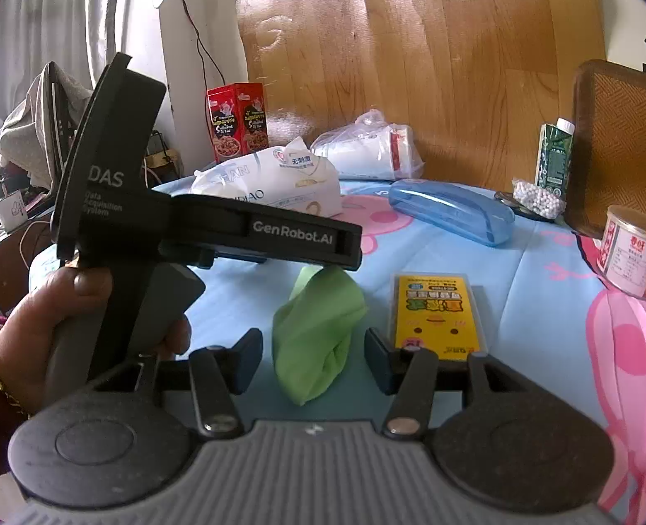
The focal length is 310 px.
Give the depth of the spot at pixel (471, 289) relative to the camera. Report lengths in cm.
19.8
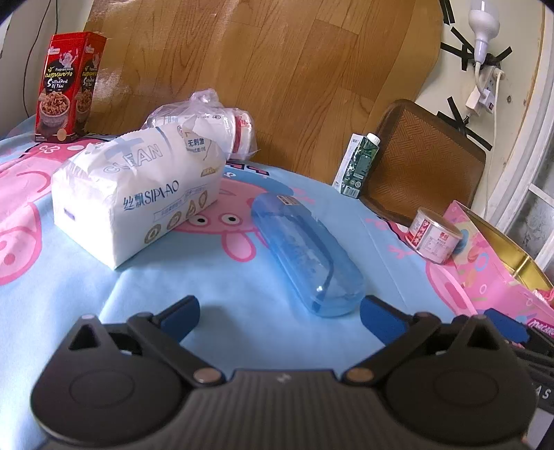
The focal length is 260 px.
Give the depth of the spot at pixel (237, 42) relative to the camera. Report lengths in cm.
37.4
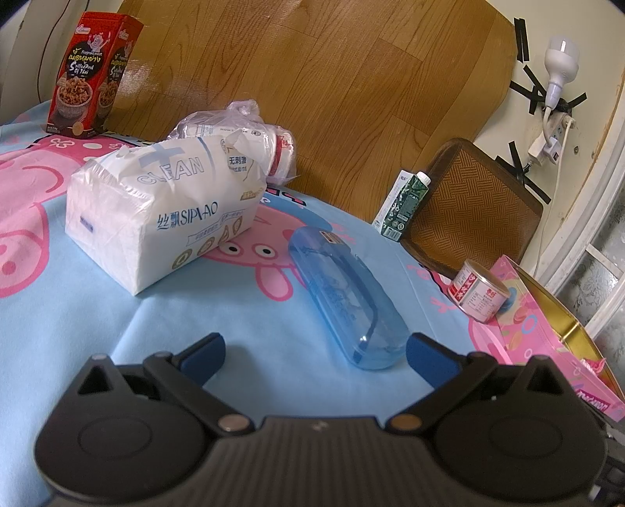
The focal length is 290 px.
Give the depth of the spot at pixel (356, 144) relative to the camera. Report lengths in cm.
48.2
